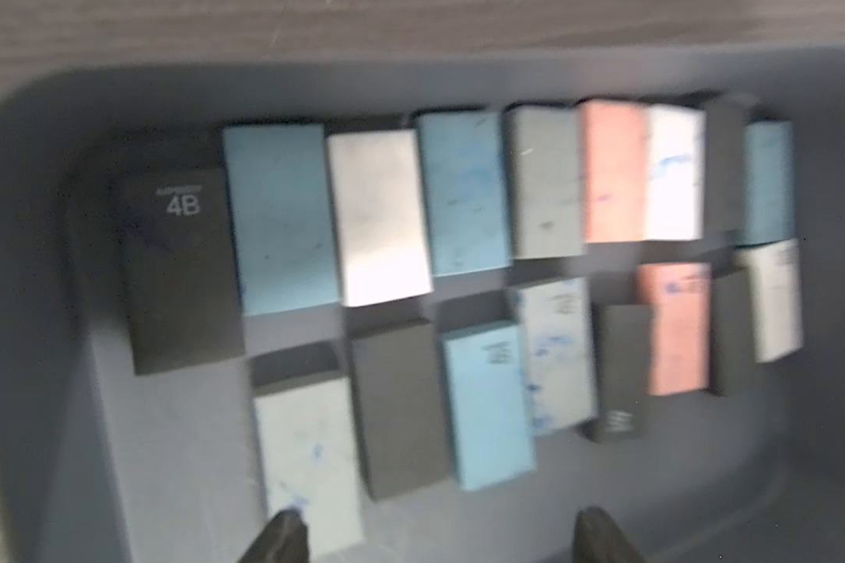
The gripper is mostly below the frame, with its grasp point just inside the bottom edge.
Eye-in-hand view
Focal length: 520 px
Give the horizontal offset in the image from the fingertips to the pale eraser at (310, 453). -> 3.4 cm left.
